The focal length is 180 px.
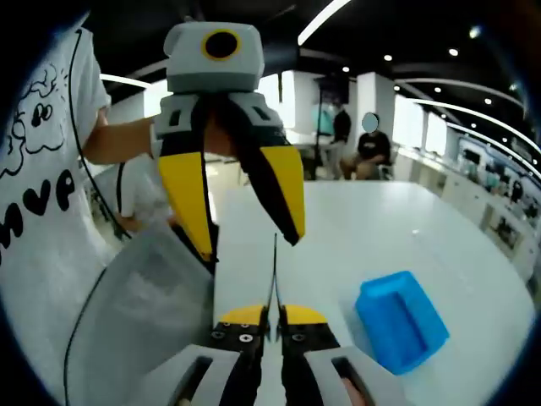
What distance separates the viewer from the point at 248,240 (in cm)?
44.2

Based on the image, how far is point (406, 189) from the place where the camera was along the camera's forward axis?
782mm

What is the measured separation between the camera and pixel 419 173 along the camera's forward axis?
2.247 m

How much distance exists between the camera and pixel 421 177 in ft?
7.472

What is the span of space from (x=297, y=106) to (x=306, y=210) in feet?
12.463

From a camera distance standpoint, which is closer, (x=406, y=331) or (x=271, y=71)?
(x=406, y=331)

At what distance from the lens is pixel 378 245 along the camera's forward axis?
0.413 meters

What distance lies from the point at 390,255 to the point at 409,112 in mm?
4981

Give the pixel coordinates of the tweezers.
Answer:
[275, 271]

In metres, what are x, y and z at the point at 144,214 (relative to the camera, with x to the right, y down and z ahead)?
(-0.600, -0.007, 0.686)

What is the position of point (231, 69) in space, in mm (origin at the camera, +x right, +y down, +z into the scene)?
(-31, -108, 97)

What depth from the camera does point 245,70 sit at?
3.98 inches

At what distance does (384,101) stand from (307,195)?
357.6cm

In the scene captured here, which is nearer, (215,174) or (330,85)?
(330,85)

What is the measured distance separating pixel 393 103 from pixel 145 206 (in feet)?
14.082

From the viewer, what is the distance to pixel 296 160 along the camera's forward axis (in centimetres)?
10.2

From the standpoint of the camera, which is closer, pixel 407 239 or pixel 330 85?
pixel 407 239

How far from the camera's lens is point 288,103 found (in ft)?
11.190
